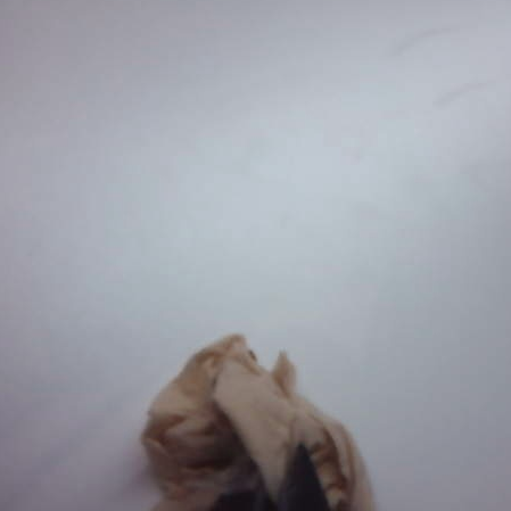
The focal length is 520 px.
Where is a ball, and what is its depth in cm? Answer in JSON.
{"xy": [214, 421], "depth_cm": 10.7}
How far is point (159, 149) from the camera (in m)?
0.158
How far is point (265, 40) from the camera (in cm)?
19.3
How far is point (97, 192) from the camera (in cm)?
14.5
